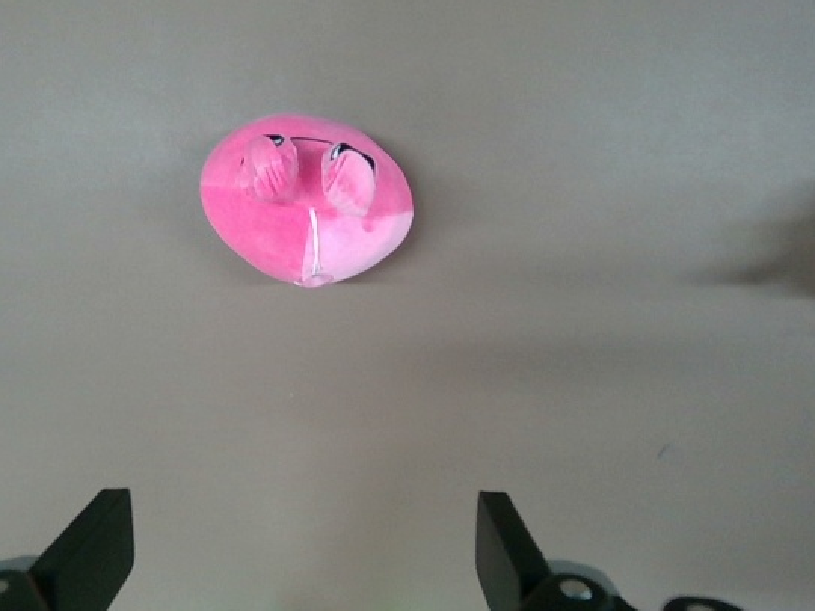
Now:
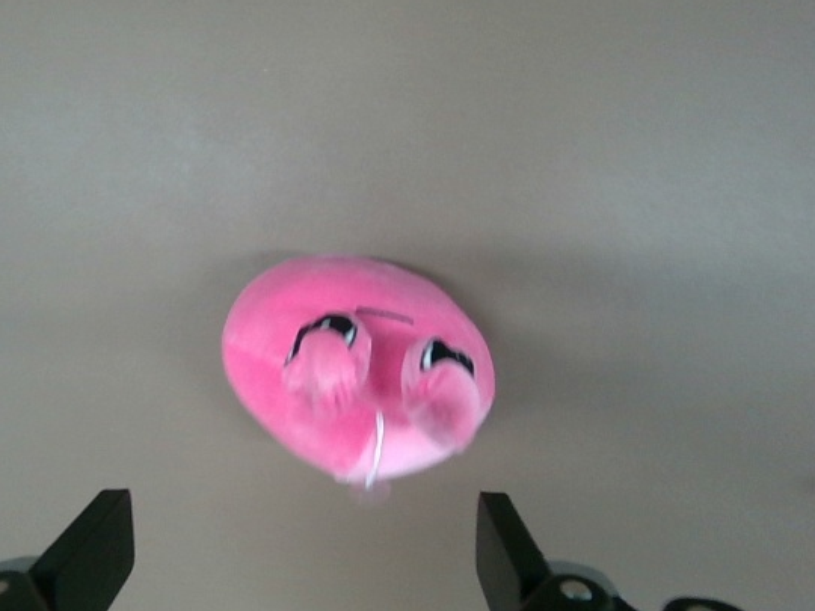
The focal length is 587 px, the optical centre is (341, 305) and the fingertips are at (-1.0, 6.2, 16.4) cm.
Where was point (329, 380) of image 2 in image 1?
[263, 166]
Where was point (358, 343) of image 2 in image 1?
[285, 146]
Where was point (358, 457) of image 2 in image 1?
[304, 251]
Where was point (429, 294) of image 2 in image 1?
[348, 130]
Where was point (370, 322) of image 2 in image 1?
[299, 143]
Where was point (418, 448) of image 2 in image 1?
[346, 236]
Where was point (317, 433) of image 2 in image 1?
[273, 238]
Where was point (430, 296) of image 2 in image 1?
[349, 131]
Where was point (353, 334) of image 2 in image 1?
[281, 140]
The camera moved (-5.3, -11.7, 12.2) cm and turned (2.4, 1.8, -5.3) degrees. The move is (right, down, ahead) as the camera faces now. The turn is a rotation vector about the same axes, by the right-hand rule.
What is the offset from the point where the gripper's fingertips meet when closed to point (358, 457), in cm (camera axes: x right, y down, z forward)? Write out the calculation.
Same point in image 1: (304, 251)
Lens distortion: small
Corrected for the turn = (304, 251) rotated by (-2.4, -1.8, 5.3) degrees = (290, 272)
Parallax in y = 272 - 457 = -185 px
Pixels from centre = 272 - 305 = -33 px
Depth = (focal length * move down - pixels from centre * move ahead) / parallax = (587 * (-11.7) - (-33) * 12.2) / (-185) = (-6867.9 - (-402.6)) / (-185) = -6465.3 / (-185) = 34.9 cm
Right of the camera = (x - centre x) * depth / focal length = (358 - 341) * 34.9 / 587 = 1.0 cm
Down from the camera = (y - centre y) * depth / focal length = (457 - 305) * 34.9 / 587 = 9.0 cm
From the fingertips = (right, down, depth) - fingertips = (1.0, 9.0, 34.9) - (-1.0, 6.2, 16.4) = (2.0, 2.8, 18.5) cm
Would closing now pinch that exact spot? no
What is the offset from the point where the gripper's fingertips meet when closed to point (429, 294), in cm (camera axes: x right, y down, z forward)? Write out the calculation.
Same point in image 1: (348, 130)
Lens distortion: small
Corrected for the turn = (348, 130) rotated by (-2.4, -1.8, 5.3) degrees = (344, 157)
Parallax in y = 157 - 294 = -137 px
Pixels from centre = 157 - 305 = -148 px
Depth = (focal length * move down - pixels from centre * move ahead) / parallax = (587 * (-11.7) - (-148) * 12.2) / (-137) = (-6867.9 - (-1805.6)) / (-137) = -5062.3 / (-137) = 37.0 cm
Right of the camera = (x - centre x) * depth / focal length = (429 - 341) * 37.0 / 587 = 5.5 cm
Down from the camera = (y - centre y) * depth / focal length = (294 - 305) * 37.0 / 587 = -0.7 cm
From the fingertips = (right, down, depth) - fingertips = (5.5, -0.7, 37.0) - (-1.0, 6.2, 16.4) = (6.5, -6.9, 20.6) cm
Would closing now pinch that exact spot? no
